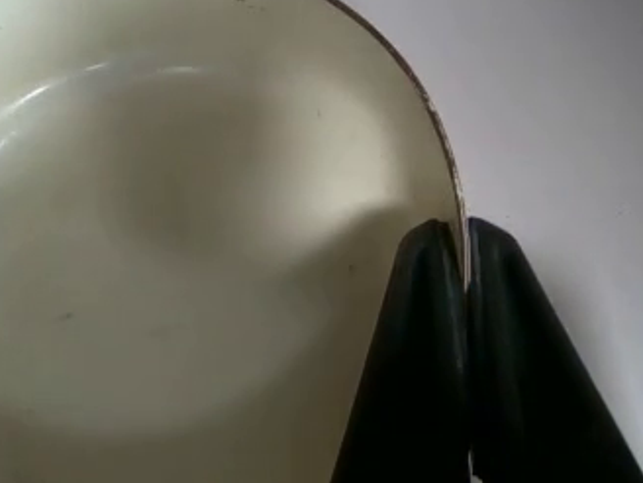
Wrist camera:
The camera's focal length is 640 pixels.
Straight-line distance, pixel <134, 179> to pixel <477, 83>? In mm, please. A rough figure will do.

roughly 90 millimetres

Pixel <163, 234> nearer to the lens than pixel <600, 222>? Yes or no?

no

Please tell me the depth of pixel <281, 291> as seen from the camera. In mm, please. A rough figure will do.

Maybe 156 millimetres.

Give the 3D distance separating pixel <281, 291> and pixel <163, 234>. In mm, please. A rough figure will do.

roughly 34 millimetres

